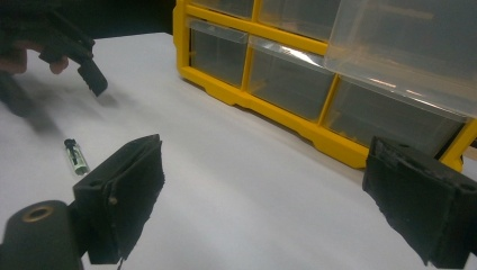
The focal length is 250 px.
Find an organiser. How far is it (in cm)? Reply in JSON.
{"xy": [259, 70], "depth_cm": 33.1}
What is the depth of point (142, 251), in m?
0.17
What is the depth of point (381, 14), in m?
0.22
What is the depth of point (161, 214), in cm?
20.0
